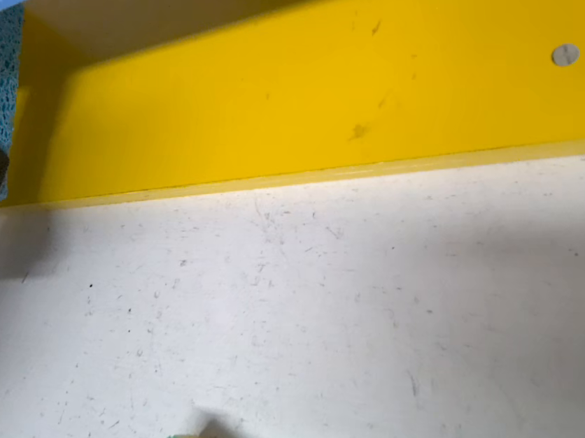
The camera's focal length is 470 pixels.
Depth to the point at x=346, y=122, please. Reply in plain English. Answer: 8.7 inches, roughly.
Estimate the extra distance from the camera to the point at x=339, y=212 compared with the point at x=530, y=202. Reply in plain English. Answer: Looks like 1.8 inches.
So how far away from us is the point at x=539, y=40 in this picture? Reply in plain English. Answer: Its depth is about 7.1 inches.
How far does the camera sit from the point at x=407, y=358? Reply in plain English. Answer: I'd estimate 7.2 inches.
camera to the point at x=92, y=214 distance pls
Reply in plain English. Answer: That's 12.6 inches.
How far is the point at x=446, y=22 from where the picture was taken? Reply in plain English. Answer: Close to 8.1 inches.
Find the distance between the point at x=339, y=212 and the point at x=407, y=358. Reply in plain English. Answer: I get 2.8 inches.
